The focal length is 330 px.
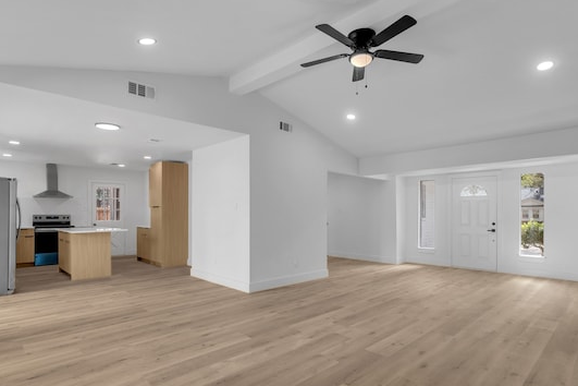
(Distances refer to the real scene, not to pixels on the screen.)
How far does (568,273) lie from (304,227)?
5.23m

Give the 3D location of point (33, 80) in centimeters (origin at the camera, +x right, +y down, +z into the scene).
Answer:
(-272, -119, 361)

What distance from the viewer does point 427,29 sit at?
3.68 metres

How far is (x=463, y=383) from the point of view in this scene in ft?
7.93

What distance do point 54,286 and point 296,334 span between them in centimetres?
478

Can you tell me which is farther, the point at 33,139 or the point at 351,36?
the point at 33,139

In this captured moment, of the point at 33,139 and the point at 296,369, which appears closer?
the point at 296,369

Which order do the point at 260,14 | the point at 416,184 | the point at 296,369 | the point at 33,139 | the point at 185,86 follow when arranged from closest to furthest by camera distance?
1. the point at 296,369
2. the point at 260,14
3. the point at 185,86
4. the point at 33,139
5. the point at 416,184

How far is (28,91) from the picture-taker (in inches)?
144

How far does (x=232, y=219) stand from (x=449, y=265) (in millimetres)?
5458

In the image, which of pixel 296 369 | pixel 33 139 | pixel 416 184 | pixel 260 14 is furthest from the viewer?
pixel 416 184

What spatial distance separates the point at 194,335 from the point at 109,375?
95 centimetres

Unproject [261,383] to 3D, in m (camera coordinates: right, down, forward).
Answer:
(-0.21, 1.44, 2.43)

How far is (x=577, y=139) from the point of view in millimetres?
5279

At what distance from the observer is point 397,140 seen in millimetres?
6833

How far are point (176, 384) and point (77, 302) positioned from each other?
10.4 feet

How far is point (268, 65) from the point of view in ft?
14.3

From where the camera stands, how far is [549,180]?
21.6 feet

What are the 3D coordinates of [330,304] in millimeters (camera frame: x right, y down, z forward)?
(585, 1577, 4547)

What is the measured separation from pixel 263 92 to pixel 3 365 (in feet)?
15.5

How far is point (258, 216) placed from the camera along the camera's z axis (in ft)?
18.0

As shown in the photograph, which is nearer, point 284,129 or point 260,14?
point 260,14

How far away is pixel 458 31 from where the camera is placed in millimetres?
3692
